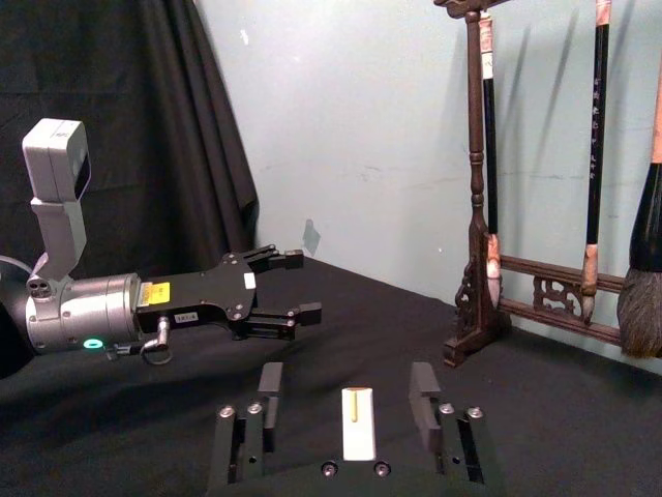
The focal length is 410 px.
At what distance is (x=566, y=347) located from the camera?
41.1 cm

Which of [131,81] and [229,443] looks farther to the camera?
[131,81]

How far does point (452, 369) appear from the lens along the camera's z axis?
40.7 centimetres

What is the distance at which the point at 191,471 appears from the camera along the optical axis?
0.324 m

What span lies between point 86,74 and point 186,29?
0.755 feet

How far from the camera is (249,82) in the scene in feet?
2.787

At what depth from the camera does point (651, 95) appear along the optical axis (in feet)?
1.020

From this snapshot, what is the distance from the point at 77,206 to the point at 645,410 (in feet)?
1.476

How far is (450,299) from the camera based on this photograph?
0.538 meters

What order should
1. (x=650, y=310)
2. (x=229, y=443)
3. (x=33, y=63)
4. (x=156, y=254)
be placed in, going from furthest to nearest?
(x=156, y=254)
(x=33, y=63)
(x=650, y=310)
(x=229, y=443)

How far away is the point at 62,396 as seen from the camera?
17.98 inches

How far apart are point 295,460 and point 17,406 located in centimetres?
34.6

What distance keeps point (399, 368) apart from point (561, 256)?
19.7 centimetres

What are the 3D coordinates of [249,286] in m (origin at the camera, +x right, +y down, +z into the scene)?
(-0.064, 0.031, 0.333)

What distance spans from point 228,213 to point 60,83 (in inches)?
16.08

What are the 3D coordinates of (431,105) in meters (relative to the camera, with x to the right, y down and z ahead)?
(0.125, -0.174, 0.493)

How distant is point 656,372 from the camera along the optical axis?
35.5cm

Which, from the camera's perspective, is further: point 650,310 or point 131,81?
point 131,81

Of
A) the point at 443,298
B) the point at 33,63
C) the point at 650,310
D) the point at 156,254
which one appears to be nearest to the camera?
the point at 650,310

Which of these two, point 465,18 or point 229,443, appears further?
point 465,18

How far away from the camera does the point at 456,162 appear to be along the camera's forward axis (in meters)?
0.485

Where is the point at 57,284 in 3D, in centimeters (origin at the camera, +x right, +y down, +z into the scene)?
(-20.8, 2.7, 31.0)

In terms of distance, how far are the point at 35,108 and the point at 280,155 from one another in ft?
1.524
